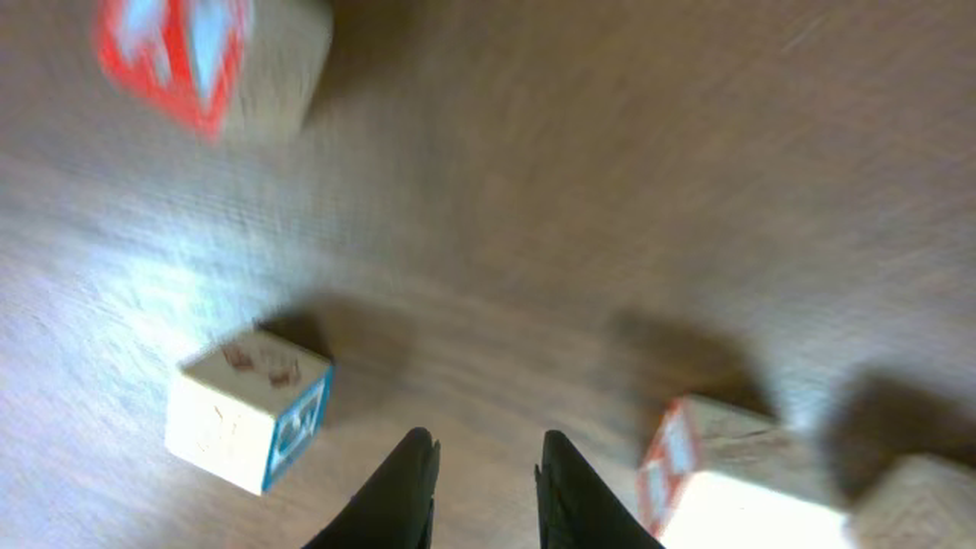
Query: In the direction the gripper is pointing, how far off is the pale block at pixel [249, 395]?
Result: 1.3 inches
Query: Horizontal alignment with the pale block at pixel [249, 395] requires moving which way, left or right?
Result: left
